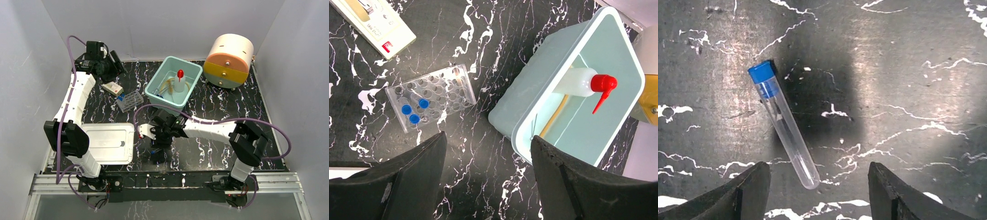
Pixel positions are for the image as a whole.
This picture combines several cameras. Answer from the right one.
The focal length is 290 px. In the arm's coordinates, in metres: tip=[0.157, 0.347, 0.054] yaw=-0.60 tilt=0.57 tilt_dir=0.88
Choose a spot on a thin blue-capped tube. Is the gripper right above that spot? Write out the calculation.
Thin blue-capped tube: pixel (783, 132)
Where the gripper would land: (816, 141)
Offset right in the picture ≈ -0.020 m
Offset up in the picture ≈ 0.008 m
Picture right, in the arm's axes = (cos(yaw), sin(yaw)) = (cos(-0.60), sin(-0.60)) = (0.825, -0.565)
Picture up, in the arm's axes = (-sin(yaw), cos(yaw)) = (0.565, 0.825)
Move = offset right × picture right + offset up × picture up = -0.020 × (0.825, -0.565) + 0.008 × (0.565, 0.825) = (-0.012, 0.018) m
Target = tip + move = (0.157, 0.347) + (-0.012, 0.018) = (0.145, 0.365) m
Distance to move = √((-0.012)² + 0.018²) = 0.022 m
Lined up (within 0.02 m)? 0.022 ≥ 0.02, so no
